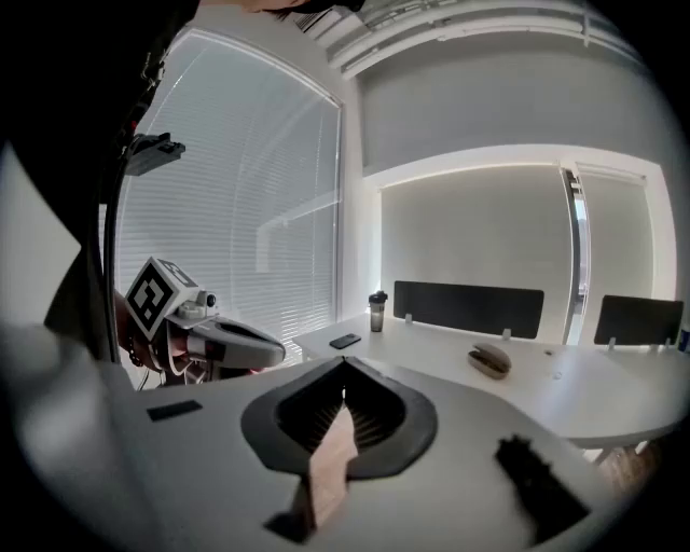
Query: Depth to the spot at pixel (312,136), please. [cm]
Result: Approximately 81.4 cm.
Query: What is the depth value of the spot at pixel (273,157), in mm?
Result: Estimated at 669 mm.
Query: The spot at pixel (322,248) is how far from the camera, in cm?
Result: Looks like 93.1 cm.
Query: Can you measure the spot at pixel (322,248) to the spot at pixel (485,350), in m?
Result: Looks like 0.904 m.
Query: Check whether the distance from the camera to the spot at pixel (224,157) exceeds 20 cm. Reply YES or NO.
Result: YES.
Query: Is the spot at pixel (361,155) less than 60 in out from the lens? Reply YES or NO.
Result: YES.
